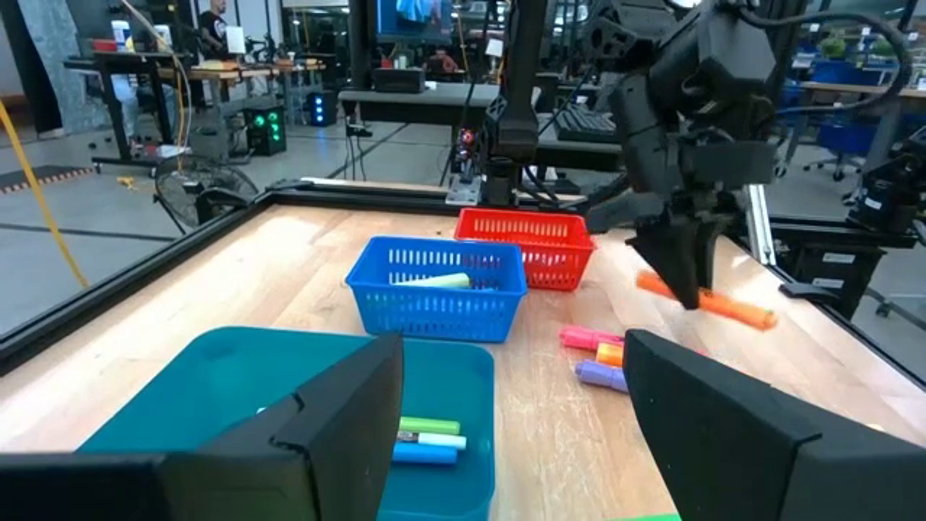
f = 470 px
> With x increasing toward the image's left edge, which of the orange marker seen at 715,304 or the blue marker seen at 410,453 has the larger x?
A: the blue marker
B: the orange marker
A
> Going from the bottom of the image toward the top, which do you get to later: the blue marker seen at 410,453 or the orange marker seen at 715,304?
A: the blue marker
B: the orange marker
B
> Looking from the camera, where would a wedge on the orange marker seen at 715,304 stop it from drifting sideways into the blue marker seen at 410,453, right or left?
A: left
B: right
A
